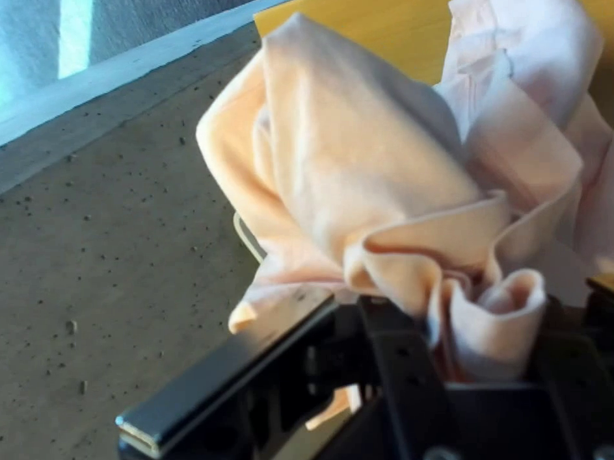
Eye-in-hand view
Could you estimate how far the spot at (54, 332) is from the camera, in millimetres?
341 millimetres
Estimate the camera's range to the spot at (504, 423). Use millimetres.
85 millimetres
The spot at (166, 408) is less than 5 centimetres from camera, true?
No
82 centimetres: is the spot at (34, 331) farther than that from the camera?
No
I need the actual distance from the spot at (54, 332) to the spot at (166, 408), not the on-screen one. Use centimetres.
29.5 centimetres
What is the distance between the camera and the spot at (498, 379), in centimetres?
10.2 centimetres
